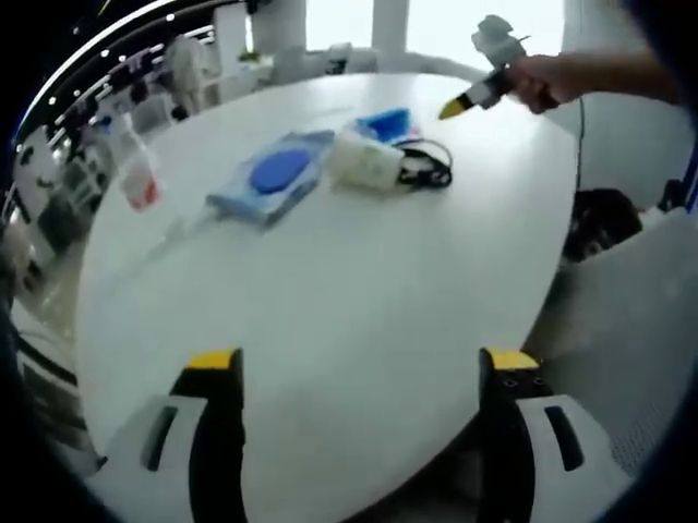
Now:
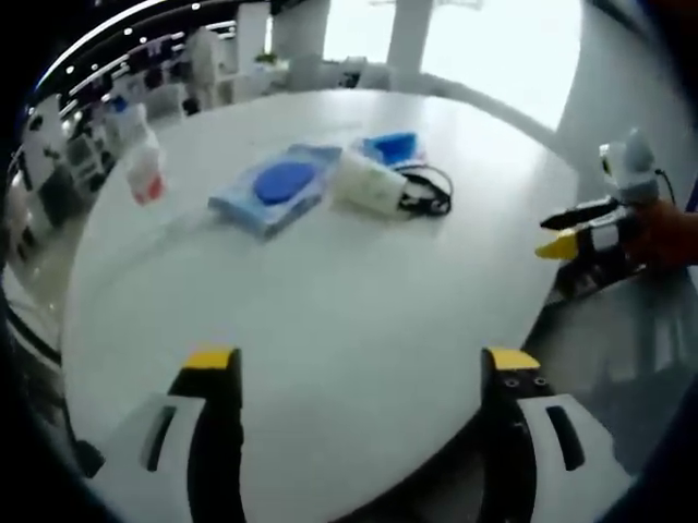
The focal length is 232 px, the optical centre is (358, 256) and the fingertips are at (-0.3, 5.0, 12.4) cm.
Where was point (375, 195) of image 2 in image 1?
[373, 172]
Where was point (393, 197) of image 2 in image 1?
[391, 172]
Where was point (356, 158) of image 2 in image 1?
[350, 138]
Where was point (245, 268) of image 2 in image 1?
[248, 259]
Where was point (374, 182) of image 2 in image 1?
[371, 159]
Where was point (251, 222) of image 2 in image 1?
[250, 213]
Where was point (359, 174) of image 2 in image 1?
[355, 153]
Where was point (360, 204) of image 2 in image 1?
[358, 183]
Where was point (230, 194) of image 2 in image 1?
[227, 189]
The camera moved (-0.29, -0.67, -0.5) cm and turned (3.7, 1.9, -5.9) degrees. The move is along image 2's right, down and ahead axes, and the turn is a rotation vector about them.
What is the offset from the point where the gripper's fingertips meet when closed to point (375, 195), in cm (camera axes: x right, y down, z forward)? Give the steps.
Same point in image 1: (373, 172)
Lens distortion: small
Corrected for the turn = (373, 172) rotated by (-3.7, -1.9, 5.9) degrees = (373, 190)
Disparity in y = 190 − 195 = -5 px, too small to triangulate
Depth by eye ≈ 26.4 cm
Right of the camera ≈ 2.0 cm
Down from the camera ≈ -7.1 cm
From the fingertips = (right, down, depth) − fingertips = (2.0, -7.1, 26.4) − (-0.3, 5.0, 12.4) = (2.3, -12.1, 14.0) cm
Between the fingers? no
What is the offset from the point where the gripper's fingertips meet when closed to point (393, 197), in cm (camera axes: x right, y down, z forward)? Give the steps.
Same point in image 1: (391, 172)
Lens distortion: small
Corrected for the turn = (391, 172) rotated by (-3.7, -1.9, 5.9) degrees = (390, 192)
Disparity in y = 192 − 197 = -5 px, too small to triangulate
Depth by eye ≈ 26.1 cm
Right of the camera ≈ 4.0 cm
Down from the camera ≈ -6.8 cm
From the fingertips = (right, down, depth) − fingertips = (4.0, -6.8, 26.1) − (-0.3, 5.0, 12.4) = (4.3, -11.8, 13.7) cm
Between the fingers? no
